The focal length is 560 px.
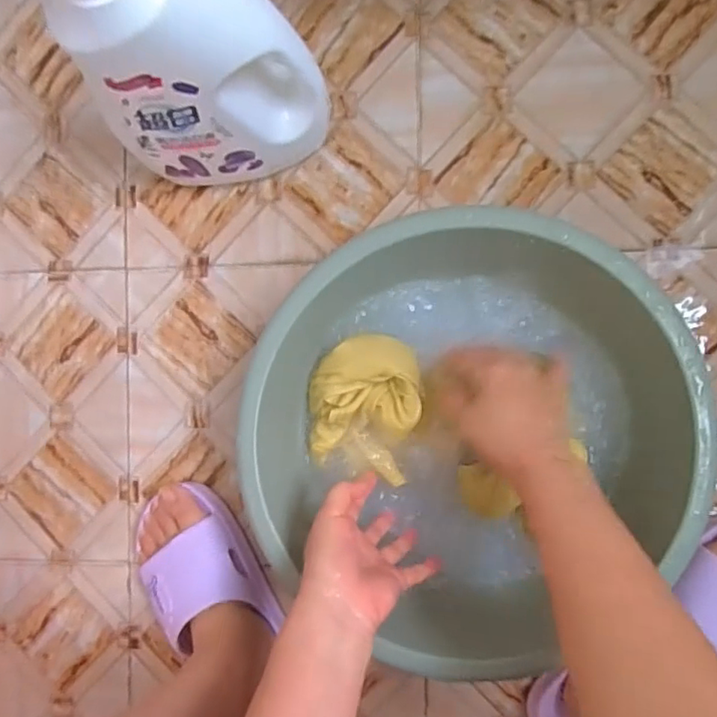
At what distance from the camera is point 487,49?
557 mm

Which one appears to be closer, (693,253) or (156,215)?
(693,253)

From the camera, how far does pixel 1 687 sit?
559mm

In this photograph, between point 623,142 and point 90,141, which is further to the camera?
point 90,141

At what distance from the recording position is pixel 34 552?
1.872 ft

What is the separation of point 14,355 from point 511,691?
0.60 m

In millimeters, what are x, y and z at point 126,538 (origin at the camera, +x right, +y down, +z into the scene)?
(-236, 185, 560)

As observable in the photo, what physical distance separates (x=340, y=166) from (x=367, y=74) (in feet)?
0.29

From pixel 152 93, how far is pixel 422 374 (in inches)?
11.68

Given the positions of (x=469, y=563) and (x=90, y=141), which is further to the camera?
(x=90, y=141)

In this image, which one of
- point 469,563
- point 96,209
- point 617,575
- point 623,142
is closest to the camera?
point 617,575

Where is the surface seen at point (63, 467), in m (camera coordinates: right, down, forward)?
(-0.303, 0.114, 0.574)

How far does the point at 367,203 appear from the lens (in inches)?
21.89

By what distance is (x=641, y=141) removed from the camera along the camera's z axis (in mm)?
530

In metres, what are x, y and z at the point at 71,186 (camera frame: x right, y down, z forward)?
(-0.291, -0.172, 0.591)

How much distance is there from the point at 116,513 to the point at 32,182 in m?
0.35

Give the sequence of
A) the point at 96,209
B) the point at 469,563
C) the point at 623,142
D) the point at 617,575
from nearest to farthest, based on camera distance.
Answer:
the point at 617,575, the point at 469,563, the point at 623,142, the point at 96,209

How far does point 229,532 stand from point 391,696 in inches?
8.74

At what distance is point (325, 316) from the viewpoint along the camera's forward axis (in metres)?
0.51

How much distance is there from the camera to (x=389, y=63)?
22.21 inches

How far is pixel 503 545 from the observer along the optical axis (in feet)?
1.54

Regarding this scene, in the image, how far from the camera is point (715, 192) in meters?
0.52

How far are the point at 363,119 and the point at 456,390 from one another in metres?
0.29
